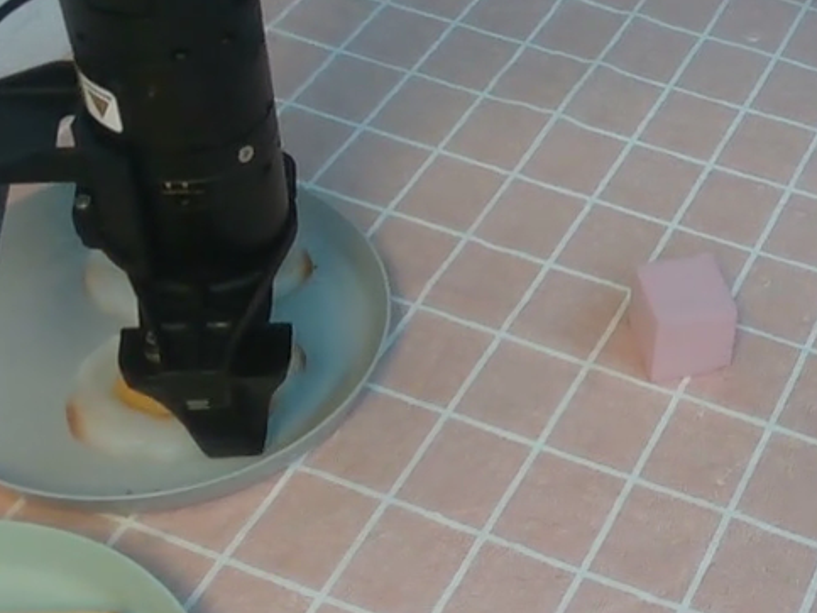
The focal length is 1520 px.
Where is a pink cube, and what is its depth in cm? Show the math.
Location: (684, 319)
Edges: (668, 262), (698, 373)
Apparent span = sqrt((698 - 668)^2 + (373 - 262)^2) = 115 px
Actual span: about 4.9 cm
Depth = focal length * actual span / apparent span = 1520 * 4.9 / 115 = 64.8 cm
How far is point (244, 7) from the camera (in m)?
0.474
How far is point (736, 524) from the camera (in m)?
0.601
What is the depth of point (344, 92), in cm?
78.4
